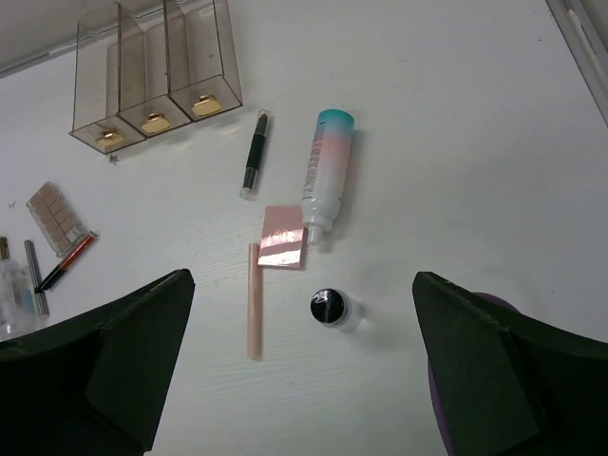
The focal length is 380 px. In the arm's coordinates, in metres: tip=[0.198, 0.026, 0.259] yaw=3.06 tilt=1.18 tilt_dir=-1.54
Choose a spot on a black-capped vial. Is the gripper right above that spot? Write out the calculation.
Black-capped vial: at (328, 308)
Where the gripper would land: (373, 319)
Error right in the image ≈ -0.027 m
Error up in the image ≈ 0.004 m
Image right, in the arm's axes = (cos(yaw), sin(yaw)) = (cos(3.06), sin(3.06)) = (-0.997, 0.082)
Image up, in the arm's axes = (-sin(yaw), cos(yaw)) = (-0.082, -0.997)
Move = error right * image right + error up * image up = -0.027 * (-0.997, 0.082) + 0.004 * (-0.082, -0.997) = (0.027, -0.006) m
Target = tip + move = (0.198, 0.026) + (0.027, -0.006) = (0.225, 0.020) m
Distance to move = sqrt(0.027^2 + (-0.006)^2) = 0.028 m
Lined up (within 0.02 m)? 0.028 >= 0.02, so no
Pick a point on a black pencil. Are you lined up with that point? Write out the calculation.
Black pencil: at (254, 164)
Where the gripper would land: (373, 319)
Error right in the image ≈ -0.135 m
Error up in the image ≈ 0.192 m
Image right, in the arm's axes = (cos(yaw), sin(yaw)) = (cos(3.06), sin(3.06)) = (-0.997, 0.082)
Image up, in the arm's axes = (-sin(yaw), cos(yaw)) = (-0.082, -0.997)
Move = error right * image right + error up * image up = -0.135 * (-0.997, 0.082) + 0.192 * (-0.082, -0.997) = (0.119, -0.202) m
Target = tip + move = (0.198, 0.026) + (0.119, -0.202) = (0.317, -0.176) m
Distance to move = sqrt(0.119^2 + (-0.202)^2) = 0.234 m
Lined up (within 0.02 m)? 0.234 >= 0.02, so no
